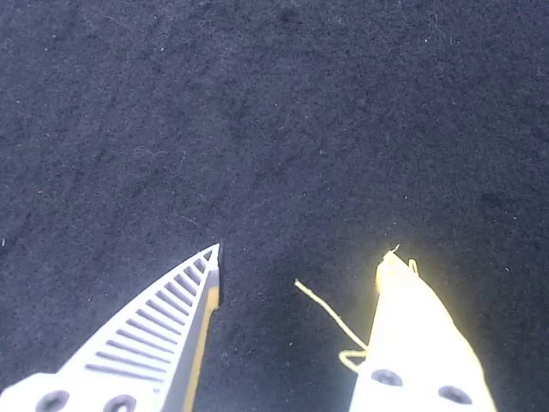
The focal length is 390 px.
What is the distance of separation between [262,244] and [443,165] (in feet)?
0.289

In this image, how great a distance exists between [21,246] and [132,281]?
0.050 m

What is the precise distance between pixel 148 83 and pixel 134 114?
1.7cm

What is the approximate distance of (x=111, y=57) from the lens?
18.7 cm

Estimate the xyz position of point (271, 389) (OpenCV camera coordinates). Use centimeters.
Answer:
(0.3, 7.3, 15.1)

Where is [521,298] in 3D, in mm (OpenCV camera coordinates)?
(105, 40, 161)

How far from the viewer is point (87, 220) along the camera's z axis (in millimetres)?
167

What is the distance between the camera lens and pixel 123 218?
0.167 metres

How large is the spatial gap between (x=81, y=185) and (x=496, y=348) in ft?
0.606

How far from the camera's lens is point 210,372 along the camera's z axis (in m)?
0.153

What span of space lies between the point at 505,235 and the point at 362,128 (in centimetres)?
7.6

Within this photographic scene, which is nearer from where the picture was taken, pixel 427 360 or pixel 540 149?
pixel 427 360

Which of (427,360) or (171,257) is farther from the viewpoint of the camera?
(171,257)

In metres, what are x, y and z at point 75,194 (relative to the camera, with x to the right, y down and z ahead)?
(-0.082, -0.003, 0.170)

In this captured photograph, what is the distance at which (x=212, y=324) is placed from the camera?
0.515 ft

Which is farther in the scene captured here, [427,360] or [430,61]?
[430,61]

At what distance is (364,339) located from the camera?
15.6 cm

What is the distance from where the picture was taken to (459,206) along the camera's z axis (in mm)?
170

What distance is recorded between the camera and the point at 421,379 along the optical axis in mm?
76

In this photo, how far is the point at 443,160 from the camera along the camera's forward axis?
0.175m

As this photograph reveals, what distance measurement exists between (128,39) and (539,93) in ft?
0.648
